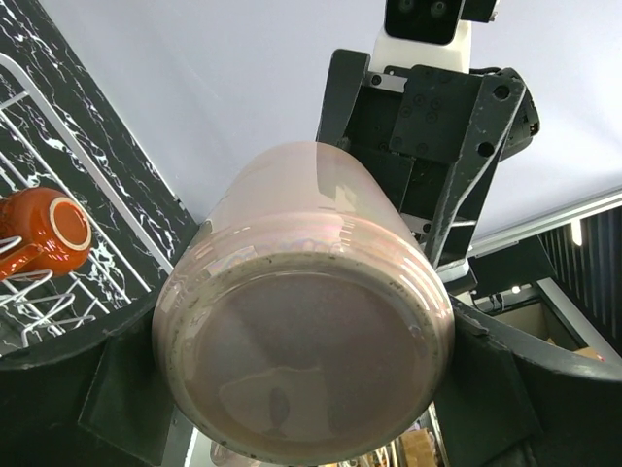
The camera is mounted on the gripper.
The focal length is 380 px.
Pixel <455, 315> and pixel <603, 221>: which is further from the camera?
pixel <603, 221>
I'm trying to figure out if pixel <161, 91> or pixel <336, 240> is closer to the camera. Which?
pixel <336, 240>
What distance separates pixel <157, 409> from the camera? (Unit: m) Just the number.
0.104
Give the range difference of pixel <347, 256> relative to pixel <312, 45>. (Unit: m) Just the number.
-0.578
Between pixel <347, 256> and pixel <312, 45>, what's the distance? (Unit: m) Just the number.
0.671
